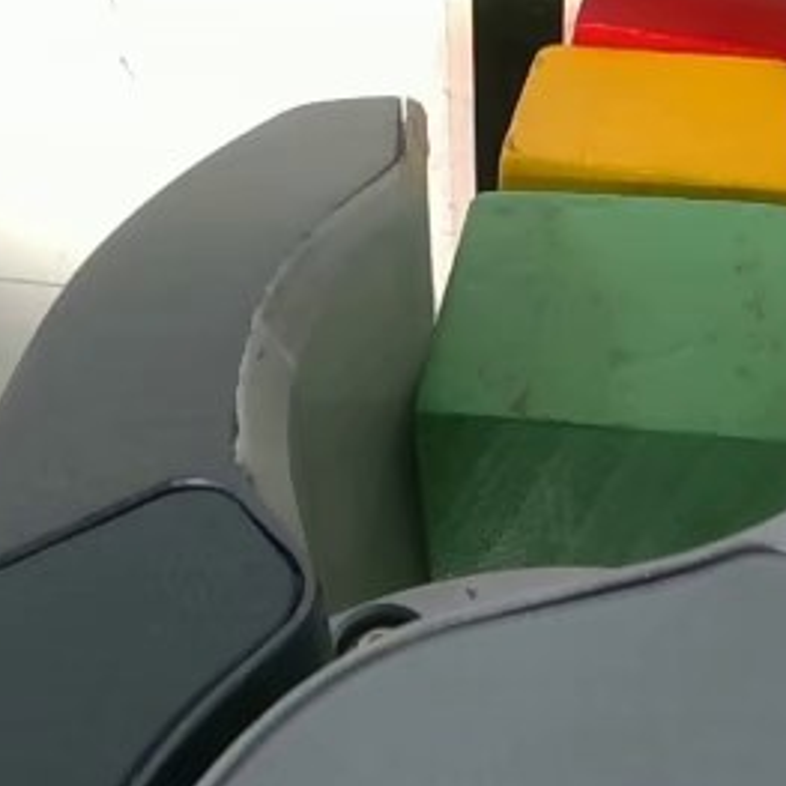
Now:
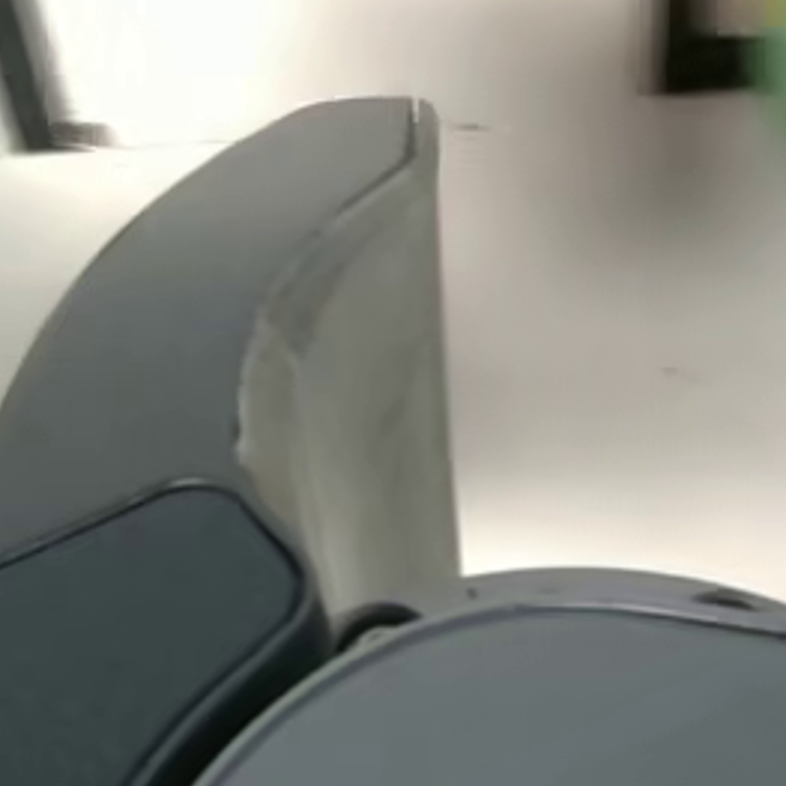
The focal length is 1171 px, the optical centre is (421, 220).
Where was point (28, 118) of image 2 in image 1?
out of view
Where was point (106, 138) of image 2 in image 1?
out of view
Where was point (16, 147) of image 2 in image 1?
out of view
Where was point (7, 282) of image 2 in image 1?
out of view
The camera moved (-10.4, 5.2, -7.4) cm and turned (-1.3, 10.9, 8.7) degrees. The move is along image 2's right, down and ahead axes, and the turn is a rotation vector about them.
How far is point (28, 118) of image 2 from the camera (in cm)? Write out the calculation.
Match in image 1: out of view, so can't triangulate
Depth by eye ≈ 34.1 cm
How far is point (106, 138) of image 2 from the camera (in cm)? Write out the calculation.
Match in image 1: out of view, so can't triangulate
Depth by eye ≈ 34.5 cm
